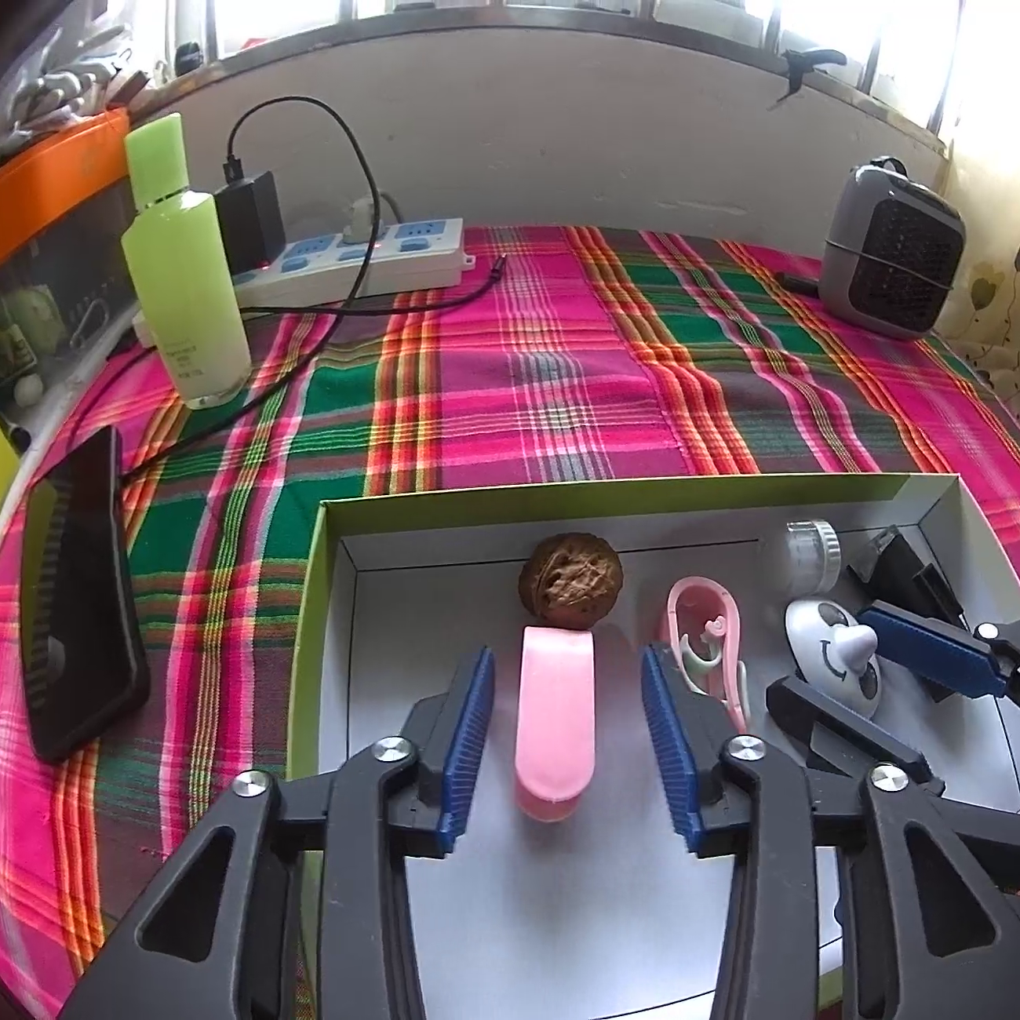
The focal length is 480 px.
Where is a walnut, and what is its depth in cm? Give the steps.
Pixel: (570, 581)
Edge pixels: (519, 573), (621, 587)
Apparent size = √((621 - 519)² + (587 - 573)²) = 103 px
True size ≈ 2.8 cm
Distance from the camera = focal length · true size / apparent size = 480 · 2.8 / 103 = 13.0 cm
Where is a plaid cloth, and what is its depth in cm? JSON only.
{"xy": [566, 377], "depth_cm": 20.9}
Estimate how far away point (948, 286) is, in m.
0.251
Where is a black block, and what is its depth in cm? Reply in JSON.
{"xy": [908, 569], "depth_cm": 13.9}
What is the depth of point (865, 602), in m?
0.155
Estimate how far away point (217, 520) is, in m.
0.155
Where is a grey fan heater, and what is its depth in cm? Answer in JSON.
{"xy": [892, 247], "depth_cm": 24.2}
